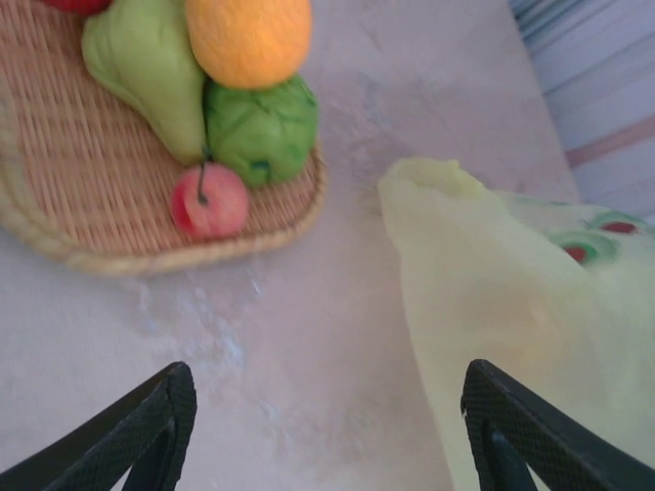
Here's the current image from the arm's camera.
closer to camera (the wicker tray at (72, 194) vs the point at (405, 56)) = The wicker tray at (72, 194).
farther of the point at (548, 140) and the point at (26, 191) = The point at (548, 140).
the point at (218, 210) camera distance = 0.21 m.
